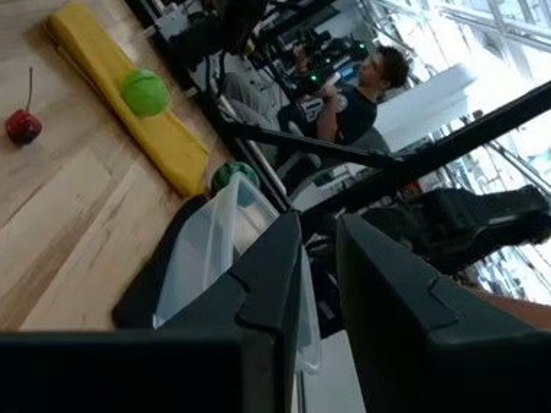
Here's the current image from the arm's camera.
Taking max over x of the image's centre point and the green ball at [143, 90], which would be picked, the centre or the object? Answer: the centre
Does the green ball appear somewhere other than right of the photo's centre? Answer: yes
